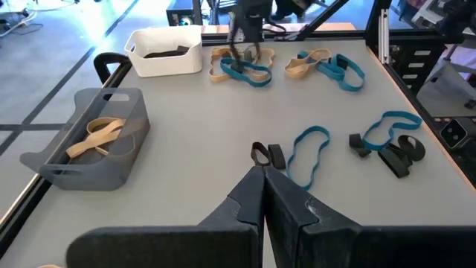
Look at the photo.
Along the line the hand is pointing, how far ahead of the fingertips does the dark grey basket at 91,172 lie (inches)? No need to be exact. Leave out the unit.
9
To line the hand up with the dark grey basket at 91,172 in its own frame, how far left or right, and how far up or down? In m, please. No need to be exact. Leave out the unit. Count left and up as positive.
(0.24, -0.12)
